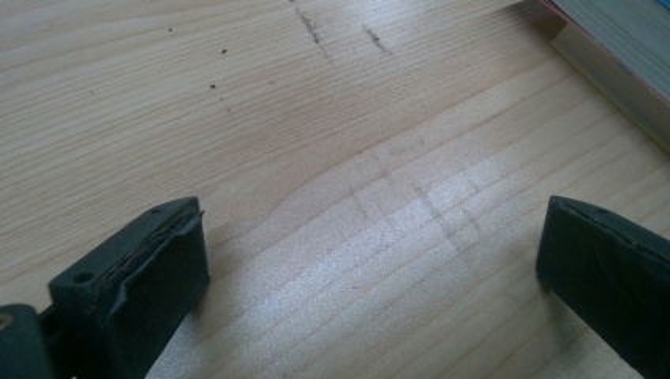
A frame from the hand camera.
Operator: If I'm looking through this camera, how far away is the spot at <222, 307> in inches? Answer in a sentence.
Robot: The camera sees the spot at <222, 307> at a depth of 3.7 inches.
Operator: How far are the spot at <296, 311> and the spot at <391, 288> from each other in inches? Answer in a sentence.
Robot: The real-world distance between the spot at <296, 311> and the spot at <391, 288> is approximately 1.1 inches.
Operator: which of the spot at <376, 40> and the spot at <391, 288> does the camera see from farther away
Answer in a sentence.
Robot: From the camera's viewpoint, the farther of the spot at <376, 40> and the spot at <391, 288> is the spot at <376, 40>.
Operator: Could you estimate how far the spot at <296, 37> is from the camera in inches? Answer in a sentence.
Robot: Along the camera's viewing axis, the spot at <296, 37> is 5.4 inches out.
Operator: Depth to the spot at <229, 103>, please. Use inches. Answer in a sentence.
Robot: The z-distance from the camera to the spot at <229, 103> is 4.8 inches.
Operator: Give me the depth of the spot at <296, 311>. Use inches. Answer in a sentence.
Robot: The distance between the camera and the spot at <296, 311> comes out to 3.6 inches.
